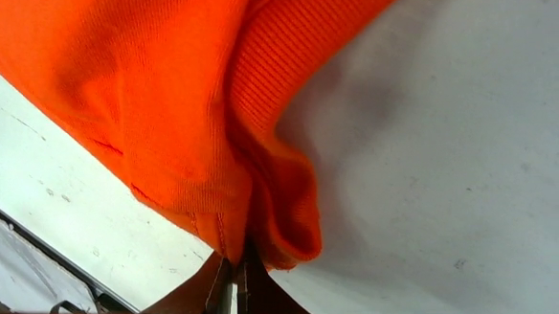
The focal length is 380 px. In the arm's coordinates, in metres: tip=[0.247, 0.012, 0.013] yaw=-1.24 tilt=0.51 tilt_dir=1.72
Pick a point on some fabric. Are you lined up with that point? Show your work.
Fabric: pixel (170, 72)
Going straight down, the gripper lands at: (243, 240)
Offset right in the picture ~ -0.010 m
Offset up in the picture ~ 0.076 m
Picture right, in the arm's axes = (cos(yaw), sin(yaw)) = (cos(-1.24), sin(-1.24)) = (0.325, -0.946)
Picture up, in the arm's axes = (-sin(yaw), cos(yaw)) = (0.946, 0.325)
Move = offset right * picture right + offset up * picture up = -0.010 * (0.325, -0.946) + 0.076 * (0.946, 0.325) = (0.069, 0.034) m
Goal = tip + move = (0.247, 0.012) + (0.069, 0.034) = (0.316, 0.046) m
Distance to move = sqrt(0.069**2 + 0.034**2) = 0.077 m
Lined up (within 0.02 m)? 0.077 >= 0.02, so no
